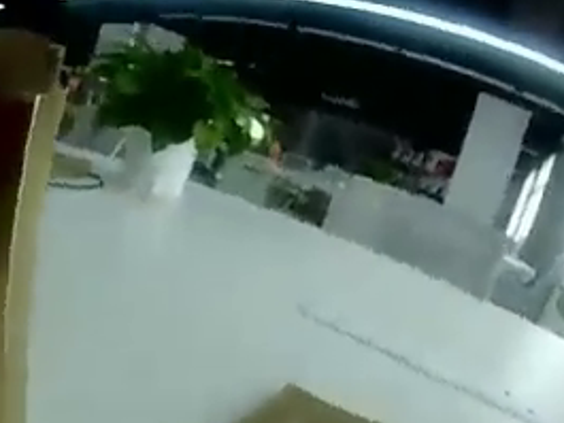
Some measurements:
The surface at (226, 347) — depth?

Roughly 332 millimeters

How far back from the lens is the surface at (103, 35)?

Roughly 5145 millimeters

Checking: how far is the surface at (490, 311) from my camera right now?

Roughly 818 millimeters

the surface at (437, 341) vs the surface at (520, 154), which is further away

The surface at (520, 154)

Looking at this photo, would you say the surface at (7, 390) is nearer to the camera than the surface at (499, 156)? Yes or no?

Yes

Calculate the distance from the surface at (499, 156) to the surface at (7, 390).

Roughly 5055 millimeters

